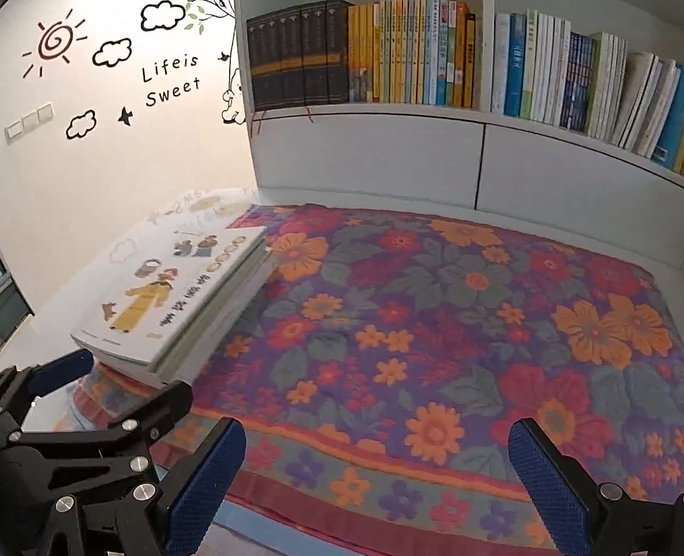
Q1. Give the depth of the spot at (x=592, y=445) relative to the camera. I need it in cm. Format: JSON
A1. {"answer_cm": 19.0}

Q2. At what distance from the camera does the spot at (x=235, y=142) appear in cm? Format: JSON
A2. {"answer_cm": 208.4}

Q3. Distance from camera to the spot at (x=269, y=447): does it exceed 10 cm? Format: JSON
A3. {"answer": true}

Q4. Could you estimate how far the spot at (x=345, y=319) is from the camera in cm? Format: JSON
A4. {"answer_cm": 34.5}

Q5. how far away is the spot at (x=494, y=423) from the camera in this shot
I need it in cm. Format: JSON
A5. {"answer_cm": 22.8}

Q6. Judge whether the spot at (x=235, y=268) lies more than 19 cm away from the camera. Format: JSON
A6. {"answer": true}

Q7. Tell me the distance from the viewpoint to the spot at (x=497, y=118). I need it in cm. Format: JSON
A7. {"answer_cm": 47.2}

